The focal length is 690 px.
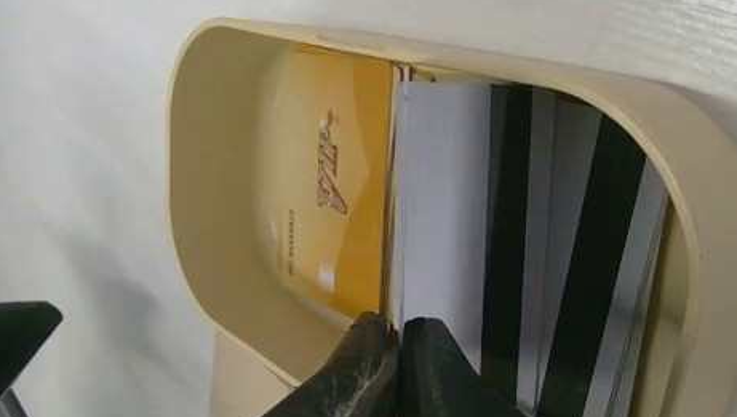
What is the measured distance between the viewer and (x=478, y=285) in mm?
190

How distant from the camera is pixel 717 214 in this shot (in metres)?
0.120

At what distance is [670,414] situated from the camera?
0.126m

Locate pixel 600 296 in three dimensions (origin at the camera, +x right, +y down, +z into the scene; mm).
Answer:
(56, 21, 163)

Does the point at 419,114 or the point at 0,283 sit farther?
the point at 0,283

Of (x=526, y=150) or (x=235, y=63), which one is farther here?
(x=235, y=63)

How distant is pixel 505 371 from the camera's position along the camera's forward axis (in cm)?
18.6

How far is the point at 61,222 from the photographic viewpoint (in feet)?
1.530

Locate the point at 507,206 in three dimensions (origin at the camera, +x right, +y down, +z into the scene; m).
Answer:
(0.037, 0.000, 0.180)

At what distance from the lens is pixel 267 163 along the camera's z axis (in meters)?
0.260

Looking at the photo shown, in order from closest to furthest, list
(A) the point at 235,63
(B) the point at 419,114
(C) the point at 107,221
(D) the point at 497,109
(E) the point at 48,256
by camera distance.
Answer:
1. (D) the point at 497,109
2. (B) the point at 419,114
3. (A) the point at 235,63
4. (C) the point at 107,221
5. (E) the point at 48,256

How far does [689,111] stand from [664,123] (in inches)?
0.71

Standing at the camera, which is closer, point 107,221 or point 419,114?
point 419,114

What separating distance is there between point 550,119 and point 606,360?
61 mm

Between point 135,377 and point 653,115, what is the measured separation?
0.361 meters

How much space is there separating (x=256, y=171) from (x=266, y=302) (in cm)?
4.9

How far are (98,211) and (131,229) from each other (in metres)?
0.046

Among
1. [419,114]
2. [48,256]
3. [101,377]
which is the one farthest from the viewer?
[48,256]

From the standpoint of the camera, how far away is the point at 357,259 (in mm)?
229

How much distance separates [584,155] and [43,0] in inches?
15.32

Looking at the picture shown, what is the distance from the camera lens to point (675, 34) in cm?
15.2

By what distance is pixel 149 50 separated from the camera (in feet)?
1.122

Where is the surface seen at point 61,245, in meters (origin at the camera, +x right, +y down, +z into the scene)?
(-0.204, 0.025, 0.472)
